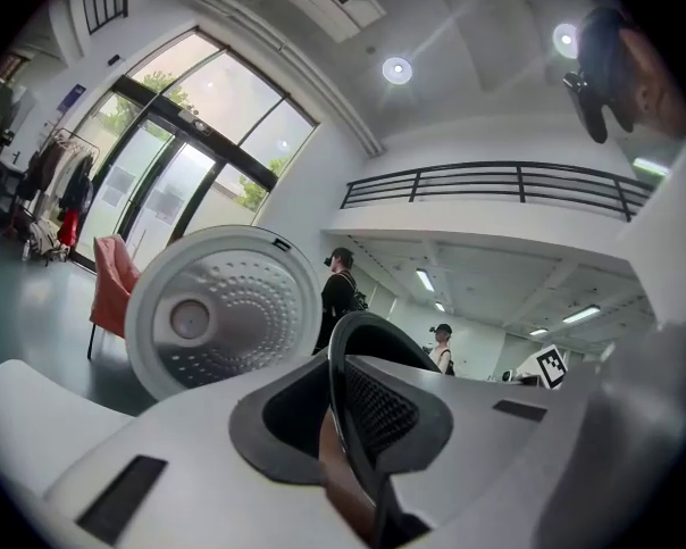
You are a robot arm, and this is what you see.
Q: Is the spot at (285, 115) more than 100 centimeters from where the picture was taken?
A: Yes
